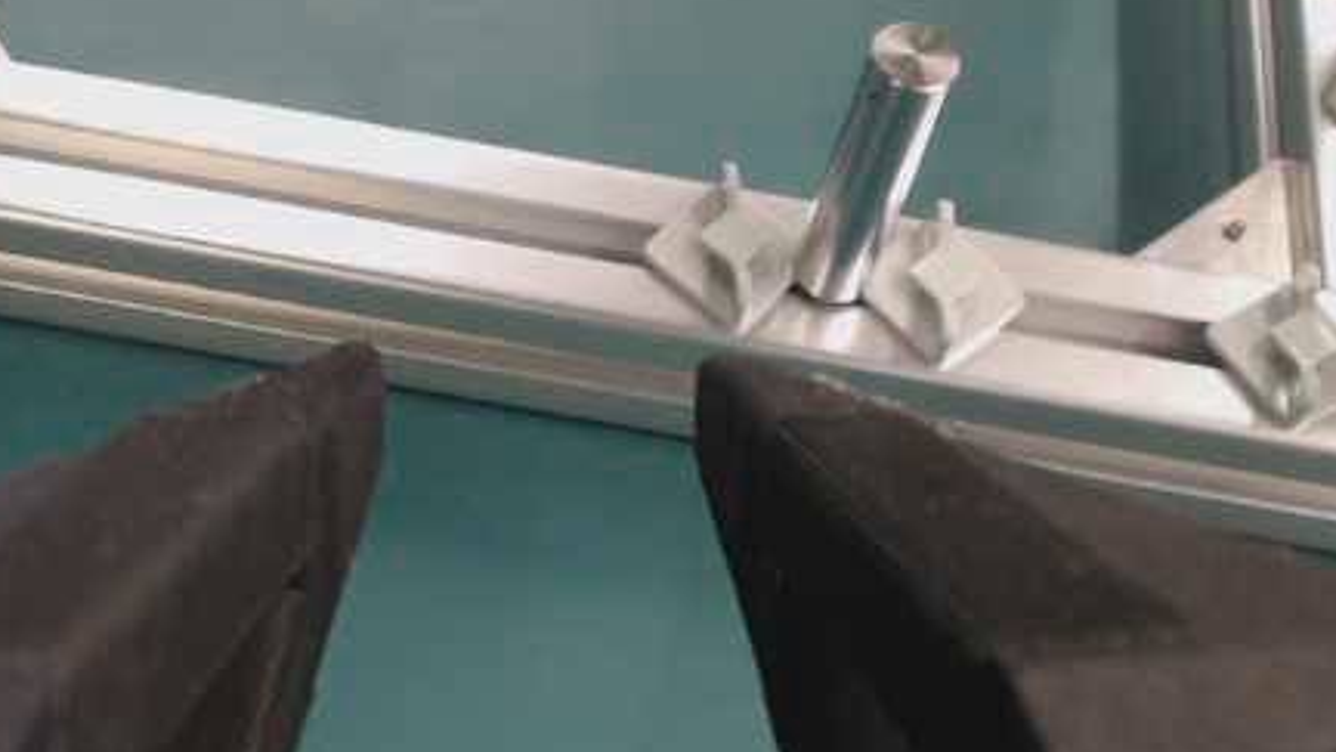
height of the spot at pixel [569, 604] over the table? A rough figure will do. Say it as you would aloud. Zero centimetres.
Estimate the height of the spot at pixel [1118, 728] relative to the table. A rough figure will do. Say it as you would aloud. Twenty-two centimetres.
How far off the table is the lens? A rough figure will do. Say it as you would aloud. Twenty-eight centimetres.
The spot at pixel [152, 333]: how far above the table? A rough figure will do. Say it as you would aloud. Zero centimetres.
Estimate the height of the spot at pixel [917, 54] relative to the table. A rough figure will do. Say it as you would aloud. Eight centimetres.
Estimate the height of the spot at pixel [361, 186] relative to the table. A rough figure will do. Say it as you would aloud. Two centimetres.
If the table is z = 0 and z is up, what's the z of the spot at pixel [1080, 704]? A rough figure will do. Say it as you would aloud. Twenty-two centimetres.
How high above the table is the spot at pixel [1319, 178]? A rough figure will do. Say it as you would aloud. Three centimetres.
